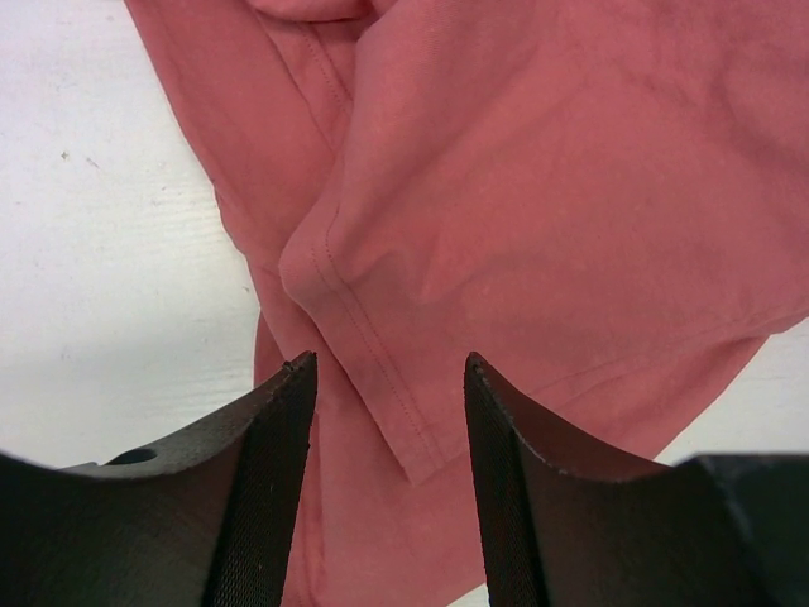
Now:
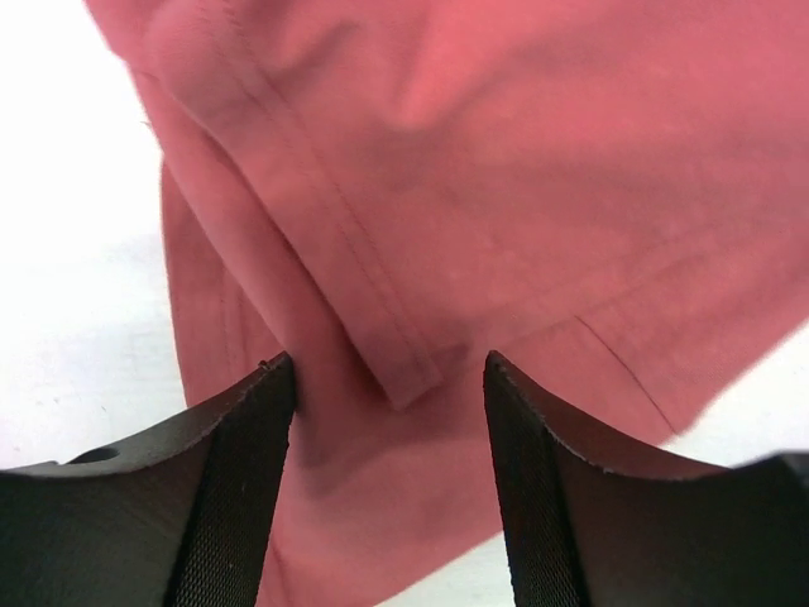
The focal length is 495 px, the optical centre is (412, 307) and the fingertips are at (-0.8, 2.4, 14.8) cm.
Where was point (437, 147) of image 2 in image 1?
[442, 310]
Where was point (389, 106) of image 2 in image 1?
[413, 290]
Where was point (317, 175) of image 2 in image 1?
[364, 330]
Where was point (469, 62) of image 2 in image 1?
[463, 264]
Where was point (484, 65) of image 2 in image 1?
[472, 265]
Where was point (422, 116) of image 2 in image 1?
[433, 294]
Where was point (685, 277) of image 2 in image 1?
[609, 391]
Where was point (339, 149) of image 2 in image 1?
[379, 315]
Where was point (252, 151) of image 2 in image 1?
[325, 315]
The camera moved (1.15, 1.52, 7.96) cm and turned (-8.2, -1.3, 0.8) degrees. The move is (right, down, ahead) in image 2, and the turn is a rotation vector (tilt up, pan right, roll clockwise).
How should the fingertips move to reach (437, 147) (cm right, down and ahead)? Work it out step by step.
Same point in image 1: (442, 310)
Lens distortion: small
With the camera's turn undone = (442, 310) rotated by (8.2, 1.3, -0.8) degrees = (453, 238)
Parallax in y = 238 - 147 = 91 px
Pixels from centre = 238 - 307 = -69 px
Depth = (focal length * move down - pixels from centre * move ahead) / parallax = (495 * 1.52 - (-69) * 7.96) / 91 = (752.4 - (-549.24)) / 91 = 1301.64 / 91 = 14.3 cm
Right of the camera = (x - centre x) * depth / focal length = (437 - 412) * 14.3 / 495 = 0.7 cm
Down from the camera = (y - centre y) * depth / focal length = (147 - 307) * 14.3 / 495 = -4.6 cm
From the fingertips = (right, down, depth) - fingertips = (0.7, -4.6, 14.3) - (-0.8, 2.4, 14.8) = (1.5, -7.0, -0.5) cm
Between the fingers? no
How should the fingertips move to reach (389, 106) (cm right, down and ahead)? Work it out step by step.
Same point in image 1: (413, 290)
Lens distortion: small
With the camera's turn undone = (413, 290) rotated by (8.2, 1.3, -0.8) degrees = (424, 218)
Parallax in y = 218 - 106 = 112 px
Pixels from centre = 218 - 307 = -89 px
Depth = (focal length * move down - pixels from centre * move ahead) / parallax = (495 * 1.52 - (-89) * 7.96) / 112 = (752.4 - (-708.44)) / 112 = 1460.84 / 112 = 13.0 cm
Right of the camera = (x - centre x) * depth / focal length = (389 - 412) * 13.0 / 495 = -0.6 cm
Down from the camera = (y - centre y) * depth / focal length = (106 - 307) * 13.0 / 495 = -5.3 cm
From the fingertips = (right, down, depth) - fingertips = (-0.6, -5.3, 13.0) - (-0.8, 2.4, 14.8) = (0.2, -7.7, -1.8) cm
Between the fingers? no
